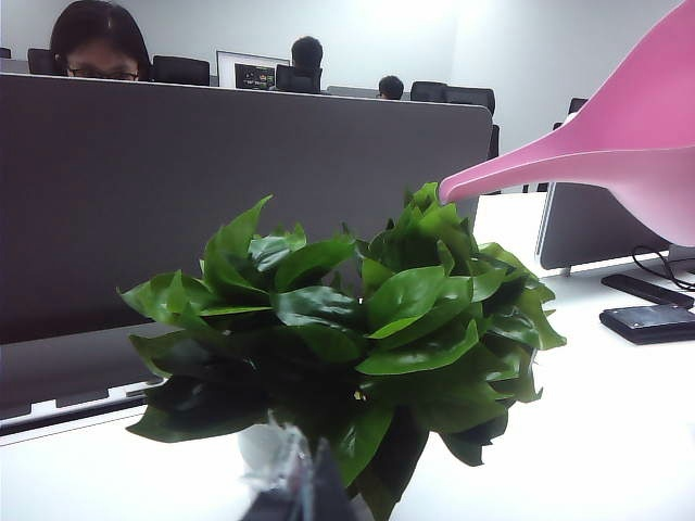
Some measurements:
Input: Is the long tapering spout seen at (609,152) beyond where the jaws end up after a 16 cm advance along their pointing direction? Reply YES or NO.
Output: YES
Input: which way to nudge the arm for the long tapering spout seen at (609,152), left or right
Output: right
